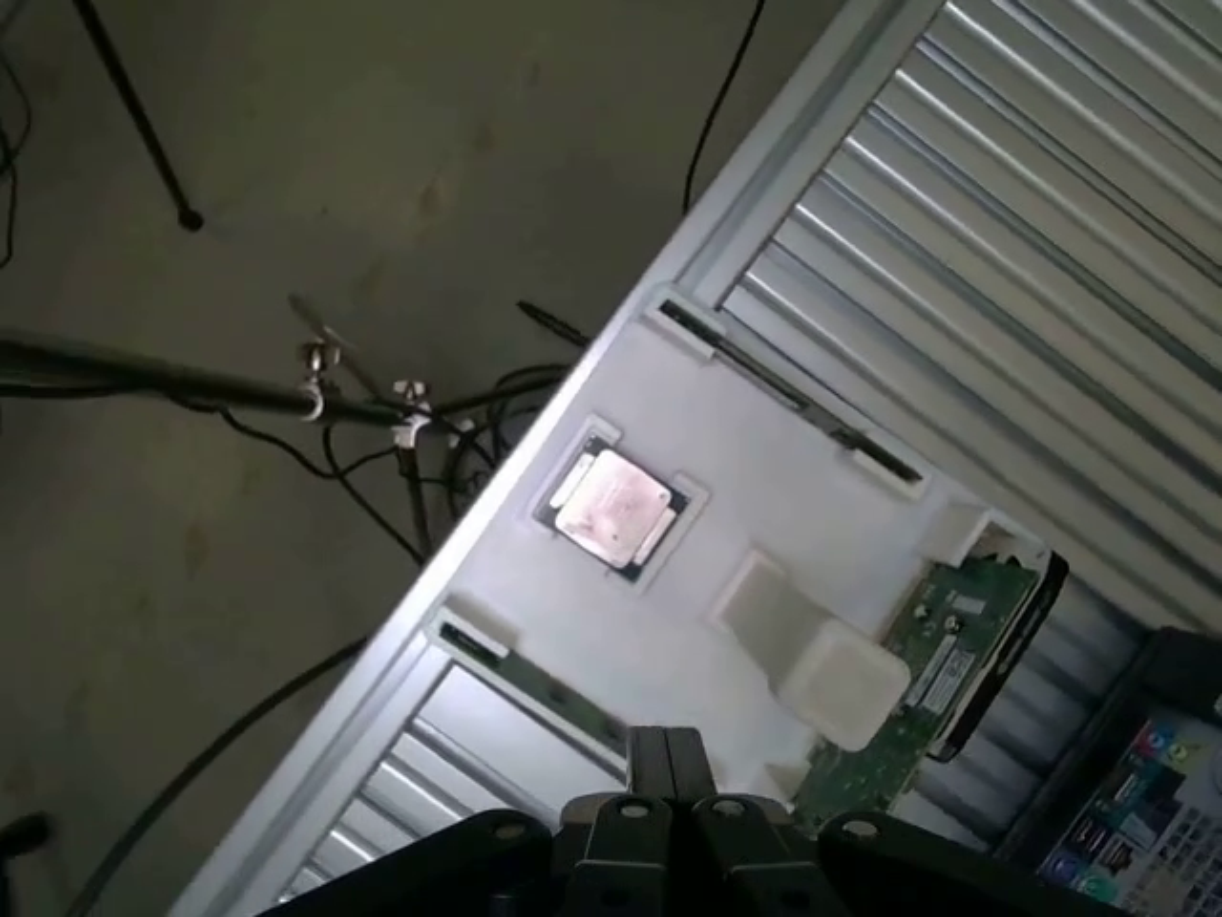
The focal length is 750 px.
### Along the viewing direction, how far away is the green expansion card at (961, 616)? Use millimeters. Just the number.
299

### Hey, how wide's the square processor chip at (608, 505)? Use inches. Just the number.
2

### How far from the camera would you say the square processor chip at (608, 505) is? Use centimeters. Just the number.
33

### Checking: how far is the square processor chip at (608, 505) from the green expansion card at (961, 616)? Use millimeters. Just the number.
151

